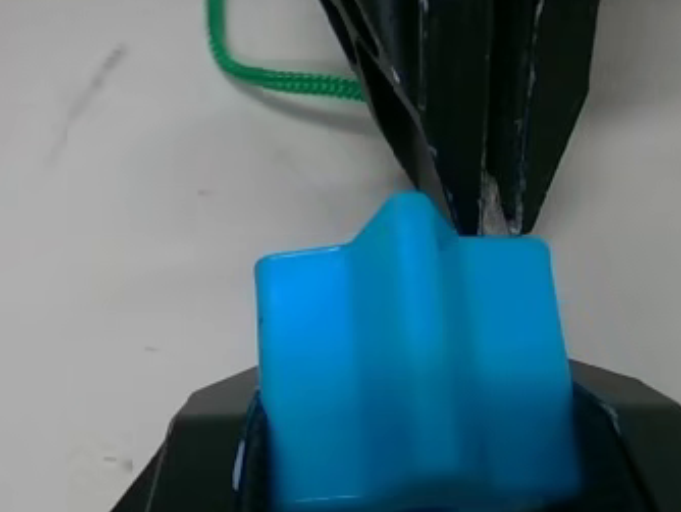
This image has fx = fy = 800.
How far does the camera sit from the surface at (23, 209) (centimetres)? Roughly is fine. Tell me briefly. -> 12 centimetres or so.
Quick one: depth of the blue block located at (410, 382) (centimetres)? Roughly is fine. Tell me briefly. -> Roughly 7 centimetres from the viewpoint.
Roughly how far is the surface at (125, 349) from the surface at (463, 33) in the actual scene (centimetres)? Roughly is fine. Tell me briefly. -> About 6 centimetres.
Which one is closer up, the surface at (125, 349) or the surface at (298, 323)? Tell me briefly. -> It looks like the surface at (298, 323) is nearer.
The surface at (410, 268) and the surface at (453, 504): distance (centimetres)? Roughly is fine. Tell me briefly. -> That's roughly 2 centimetres.
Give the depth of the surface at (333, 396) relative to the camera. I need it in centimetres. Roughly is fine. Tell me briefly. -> Its depth is about 8 centimetres.
